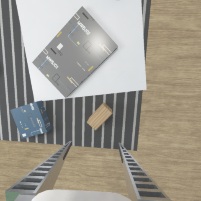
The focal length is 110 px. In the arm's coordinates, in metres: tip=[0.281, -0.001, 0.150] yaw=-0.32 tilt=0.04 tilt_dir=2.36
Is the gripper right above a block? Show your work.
Block: pixel (99, 116)
Spot straight below the gripper: (99, 119)
Error right in the image ≈ 0.001 m
Error up in the image ≈ 0.008 m
Image right, in the arm's axes = (cos(yaw), sin(yaw)) = (cos(-0.32), sin(-0.32)) = (0.949, -0.315)
Image up, in the arm's axes = (-sin(yaw), cos(yaw)) = (0.315, 0.949)
Move = error right × image right + error up × image up = 0.001 × (0.949, -0.315) + 0.008 × (0.315, 0.949) = (0.003, 0.007) m
Target = tip + move = (0.281, -0.001) + (0.003, 0.007) = (0.284, 0.006) m
Distance to move = √(0.003² + 0.007²) = 0.008 m
Lined up (within 0.02 m)? 0.008 < 0.02, so yes
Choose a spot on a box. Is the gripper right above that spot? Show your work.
Box: pixel (31, 119)
Spot straight below the gripper: (99, 119)
Error right in the image ≈ -0.197 m
Error up in the image ≈ -0.015 m
Image right, in the arm's axes = (cos(yaw), sin(yaw)) = (cos(-0.32), sin(-0.32)) = (0.949, -0.315)
Image up, in the arm's axes = (-sin(yaw), cos(yaw)) = (0.315, 0.949)
Move = error right × image right + error up × image up = -0.197 × (0.949, -0.315) + (-0.015) × (0.315, 0.949) = (-0.192, 0.048) m
Target = tip + move = (0.281, -0.001) + (-0.192, 0.048) = (0.089, 0.047) m
Distance to move = √((-0.192)² + 0.048²) = 0.198 m
Lined up (within 0.02 m)? 0.198 ≥ 0.02, so no
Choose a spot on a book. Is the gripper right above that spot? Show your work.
Book: pixel (75, 52)
Spot straight below the gripper: (99, 119)
Error right in the image ≈ -0.072 m
Error up in the image ≈ 0.172 m
Image right, in the arm's axes = (cos(yaw), sin(yaw)) = (cos(-0.32), sin(-0.32)) = (0.949, -0.315)
Image up, in the arm's axes = (-sin(yaw), cos(yaw)) = (0.315, 0.949)
Move = error right × image right + error up × image up = -0.072 × (0.949, -0.315) + 0.172 × (0.315, 0.949) = (-0.014, 0.186) m
Target = tip + move = (0.281, -0.001) + (-0.014, 0.186) = (0.267, 0.185) m
Distance to move = √((-0.014)² + 0.186²) = 0.187 m
Lined up (within 0.02 m)? 0.187 ≥ 0.02, so no
